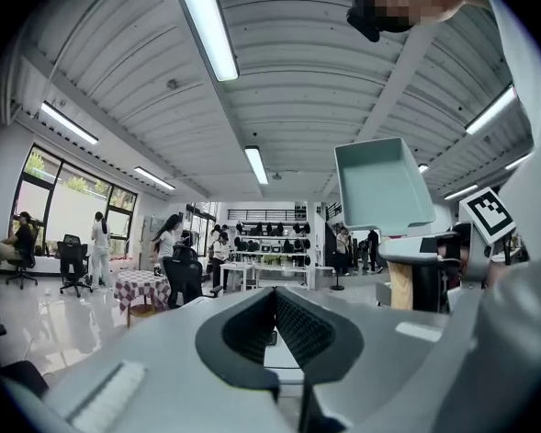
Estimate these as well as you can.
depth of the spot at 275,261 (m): 4.51
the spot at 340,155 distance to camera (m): 0.27
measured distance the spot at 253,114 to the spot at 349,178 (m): 1.91
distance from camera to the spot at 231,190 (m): 4.14
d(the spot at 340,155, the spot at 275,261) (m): 4.55
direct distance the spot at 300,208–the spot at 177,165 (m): 4.01
